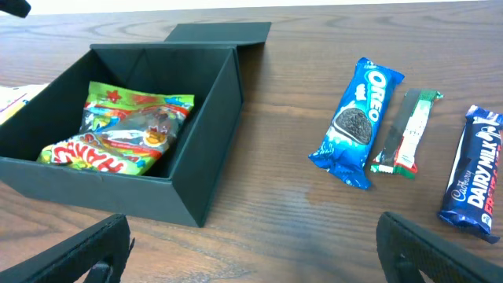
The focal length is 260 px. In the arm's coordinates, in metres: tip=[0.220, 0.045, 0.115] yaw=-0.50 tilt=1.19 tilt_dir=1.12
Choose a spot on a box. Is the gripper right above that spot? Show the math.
Box: pixel (187, 65)
Going straight down, the gripper lands: below the picture
Error right in the picture ≈ -0.085 m
Error up in the picture ≈ 0.244 m
Picture right, in the arm's axes = (cos(yaw), sin(yaw)) = (cos(-0.50), sin(-0.50)) = (0.878, -0.479)
Picture up, in the arm's axes = (-sin(yaw), cos(yaw)) = (0.479, 0.878)
Move = error right × picture right + error up × picture up = -0.085 × (0.878, -0.479) + 0.244 × (0.479, 0.878) = (0.042, 0.255) m
Goal = tip + move = (0.220, 0.045) + (0.042, 0.255) = (0.262, 0.300) m
Distance to move = √(0.042² + 0.255²) = 0.258 m
Lined up (within 0.02 m)? 0.258 ≥ 0.02, so no
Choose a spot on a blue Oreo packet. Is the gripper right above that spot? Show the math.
Blue Oreo packet: pixel (341, 154)
Going straight down, the gripper lands: below the picture
Error right in the picture ≈ 0.070 m
Error up in the picture ≈ 0.107 m
Picture right, in the arm's axes = (cos(yaw), sin(yaw)) = (cos(-0.50), sin(-0.50)) = (0.878, -0.479)
Picture up, in the arm's axes = (-sin(yaw), cos(yaw)) = (0.479, 0.878)
Move = error right × picture right + error up × picture up = 0.070 × (0.878, -0.479) + 0.107 × (0.479, 0.878) = (0.113, 0.060) m
Goal = tip + move = (0.220, 0.045) + (0.113, 0.060) = (0.333, 0.105) m
Distance to move = √(0.113² + 0.060²) = 0.128 m
Lined up (within 0.02 m)? 0.128 ≥ 0.02, so no
